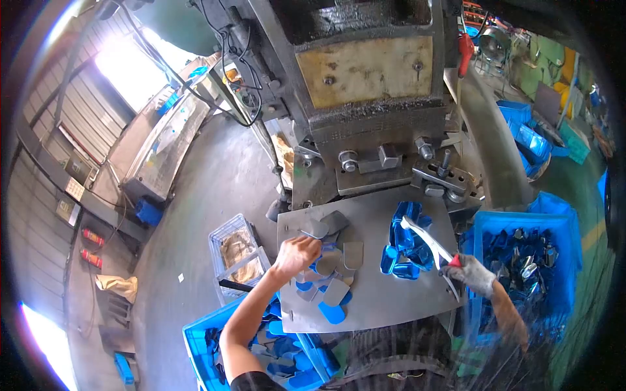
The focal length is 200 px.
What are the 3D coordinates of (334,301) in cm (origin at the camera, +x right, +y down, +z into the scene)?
(4.4, 23.4, 43.4)

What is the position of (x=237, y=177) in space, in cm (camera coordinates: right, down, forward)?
(-85.4, -27.3, 206.3)

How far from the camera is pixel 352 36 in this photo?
0.193 m

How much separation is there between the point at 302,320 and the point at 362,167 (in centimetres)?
42.6

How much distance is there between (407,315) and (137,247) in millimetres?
3283

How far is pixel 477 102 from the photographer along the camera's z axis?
3.705 ft

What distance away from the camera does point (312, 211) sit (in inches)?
22.44

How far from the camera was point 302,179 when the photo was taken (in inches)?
25.11

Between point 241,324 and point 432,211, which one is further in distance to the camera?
point 432,211

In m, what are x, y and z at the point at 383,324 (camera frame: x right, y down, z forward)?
(0.158, 0.284, 0.390)

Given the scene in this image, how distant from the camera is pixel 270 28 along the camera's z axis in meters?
0.180

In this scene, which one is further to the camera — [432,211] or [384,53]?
[432,211]

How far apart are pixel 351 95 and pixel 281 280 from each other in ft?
1.157

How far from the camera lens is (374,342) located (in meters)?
0.488

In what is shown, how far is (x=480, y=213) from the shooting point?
0.402 m

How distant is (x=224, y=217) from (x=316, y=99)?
180.7 cm

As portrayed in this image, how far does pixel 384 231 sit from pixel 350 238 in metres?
0.088

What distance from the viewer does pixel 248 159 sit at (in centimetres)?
218.1

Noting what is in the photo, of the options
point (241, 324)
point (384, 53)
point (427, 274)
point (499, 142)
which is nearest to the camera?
point (384, 53)

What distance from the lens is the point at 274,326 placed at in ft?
1.755

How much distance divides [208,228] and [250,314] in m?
1.844

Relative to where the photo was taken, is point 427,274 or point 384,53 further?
point 427,274

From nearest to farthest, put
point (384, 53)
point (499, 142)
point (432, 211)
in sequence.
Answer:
point (384, 53), point (432, 211), point (499, 142)
